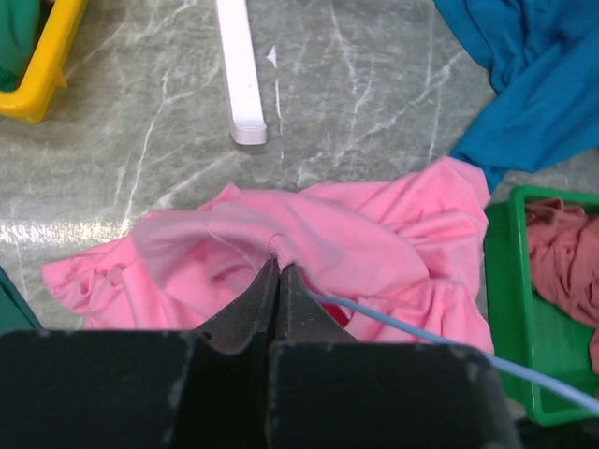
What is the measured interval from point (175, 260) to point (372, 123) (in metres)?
0.28

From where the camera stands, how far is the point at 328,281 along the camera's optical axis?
11.76 inches

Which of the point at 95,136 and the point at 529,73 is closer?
the point at 95,136

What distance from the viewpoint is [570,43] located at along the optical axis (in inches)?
18.47

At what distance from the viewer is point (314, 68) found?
0.39m

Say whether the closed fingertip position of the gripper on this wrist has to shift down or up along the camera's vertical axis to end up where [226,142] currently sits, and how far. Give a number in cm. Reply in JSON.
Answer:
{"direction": "up", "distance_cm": 9.8}

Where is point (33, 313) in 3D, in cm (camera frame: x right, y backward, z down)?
(-20.2, -27.6, 6.6)

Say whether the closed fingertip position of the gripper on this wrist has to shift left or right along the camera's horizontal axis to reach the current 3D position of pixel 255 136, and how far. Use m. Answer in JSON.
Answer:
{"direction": "left", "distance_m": 0.032}

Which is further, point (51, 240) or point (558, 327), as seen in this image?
point (558, 327)

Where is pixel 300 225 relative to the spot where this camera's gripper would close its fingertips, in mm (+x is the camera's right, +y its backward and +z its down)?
(8, -136, -18)

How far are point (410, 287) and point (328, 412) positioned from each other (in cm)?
32.7

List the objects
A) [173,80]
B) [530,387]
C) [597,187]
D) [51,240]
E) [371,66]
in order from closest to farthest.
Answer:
1. [51,240]
2. [173,80]
3. [530,387]
4. [371,66]
5. [597,187]

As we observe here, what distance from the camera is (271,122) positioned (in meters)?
0.37

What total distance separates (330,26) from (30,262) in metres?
0.37

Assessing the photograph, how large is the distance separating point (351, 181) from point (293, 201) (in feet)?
0.38

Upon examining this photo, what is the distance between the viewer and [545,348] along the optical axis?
45.8cm

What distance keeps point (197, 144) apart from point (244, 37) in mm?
113

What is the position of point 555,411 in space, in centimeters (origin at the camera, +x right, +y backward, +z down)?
(26.4, -37.1, 18.9)

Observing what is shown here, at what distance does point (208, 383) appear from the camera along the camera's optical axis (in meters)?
0.04

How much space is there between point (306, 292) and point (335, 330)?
2.8 cm

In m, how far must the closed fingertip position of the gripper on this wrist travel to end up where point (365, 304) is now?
0.18

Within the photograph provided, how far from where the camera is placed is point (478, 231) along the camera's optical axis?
0.37 meters

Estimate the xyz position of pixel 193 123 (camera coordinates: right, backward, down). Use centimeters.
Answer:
(-9.8, -33.9, -9.7)

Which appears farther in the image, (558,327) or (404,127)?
(558,327)

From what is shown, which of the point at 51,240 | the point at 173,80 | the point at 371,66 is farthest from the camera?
the point at 371,66

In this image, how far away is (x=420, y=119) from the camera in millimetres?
437

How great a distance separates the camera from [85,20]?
0.32 m
